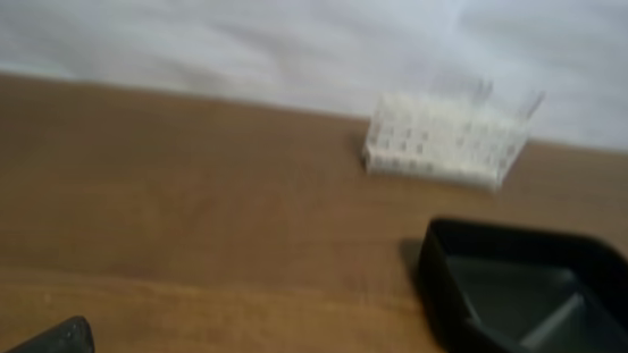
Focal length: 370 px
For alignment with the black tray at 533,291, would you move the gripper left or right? right
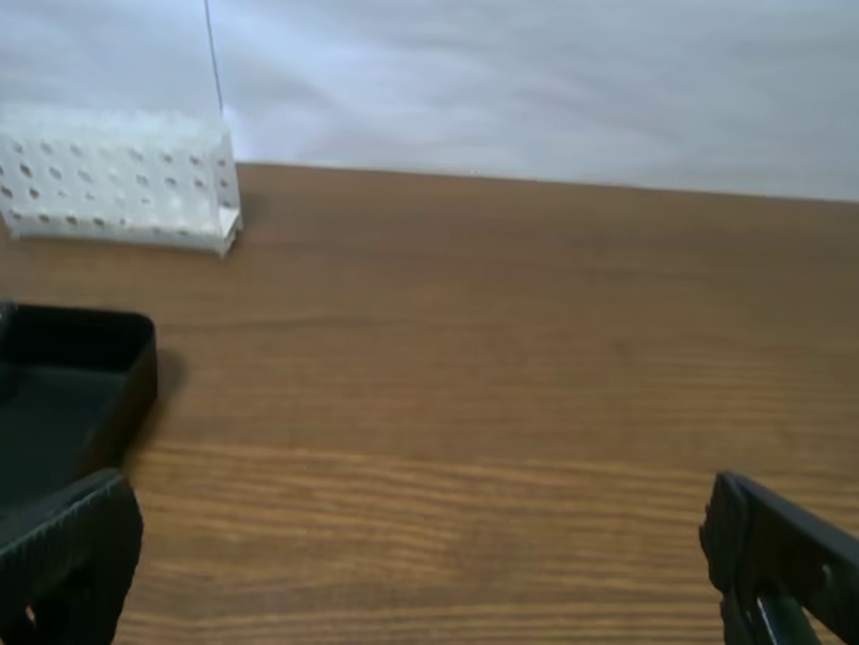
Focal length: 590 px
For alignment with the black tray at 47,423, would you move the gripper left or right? left
